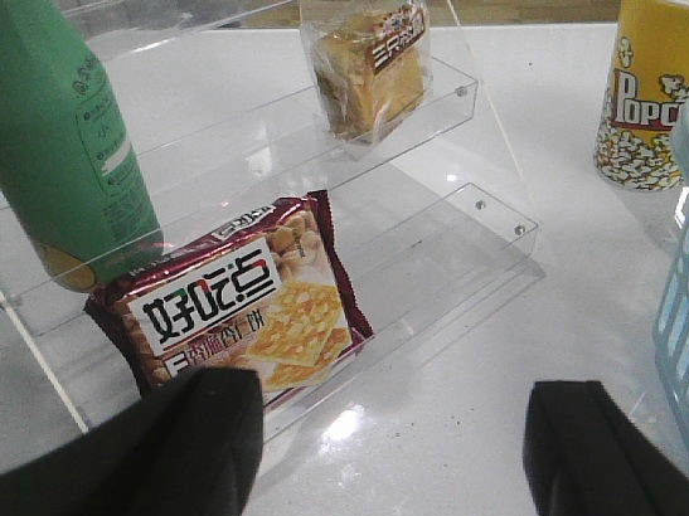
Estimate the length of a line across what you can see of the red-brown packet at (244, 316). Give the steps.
Physical size ≈ 13.6 cm
Edges: (133, 372), (343, 267)
Apparent size = sqrt((343 - 133)^2 + (372 - 267)^2) = 235 px
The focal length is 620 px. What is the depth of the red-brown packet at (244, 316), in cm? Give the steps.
Depth = focal length * physical size / apparent size = 620 * 13.6 / 235 = 35.9 cm
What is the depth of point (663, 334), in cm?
42.2
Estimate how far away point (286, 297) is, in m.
0.369
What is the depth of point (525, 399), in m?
0.419
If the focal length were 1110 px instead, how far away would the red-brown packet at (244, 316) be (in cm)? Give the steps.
Depth = focal length * physical size / apparent size = 1110 * 13.6 / 235 = 64.2 cm
